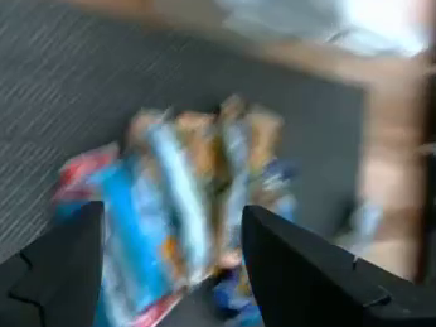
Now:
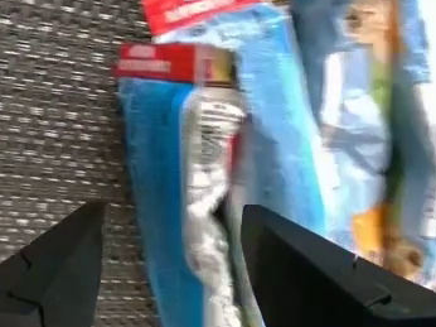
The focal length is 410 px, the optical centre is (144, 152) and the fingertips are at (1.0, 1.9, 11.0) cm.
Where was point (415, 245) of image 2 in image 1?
[187, 251]
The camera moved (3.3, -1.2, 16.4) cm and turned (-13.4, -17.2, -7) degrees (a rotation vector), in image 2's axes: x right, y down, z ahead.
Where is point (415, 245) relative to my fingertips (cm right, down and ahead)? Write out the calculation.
In image 1: (187, 251)
Lens distortion: small
Without the rotation = (187, 251) rotated by (13.4, 17.2, 7) degrees = (309, 169)
Shift in x = 309 − 415 = -106 px
Pixels from centre = 309 − 144 = 165 px
Depth = (focal length × move right − pixels from centre × move ahead) ÷ shift = (410 × 3.3 − 165 × 16.4) ÷ (-106) = (1353 − 2706) ÷ (-106) = -1353 ÷ (-106) = 12.8 cm
Right of the camera = (x − centre x) × depth ÷ focal length = (415 − 144) × 12.8 ÷ 410 = 8.5 cm
Down from the camera = (y − centre y) × depth ÷ focal length = (245 − 152) × 12.8 ÷ 410 = 2.9 cm
Offset = (right, down, depth) − fingertips = (8.5, 2.9, 12.8) − (1.0, 1.9, 11.0) = (7.5, 1.0, 1.8) cm
Between the fingers? no
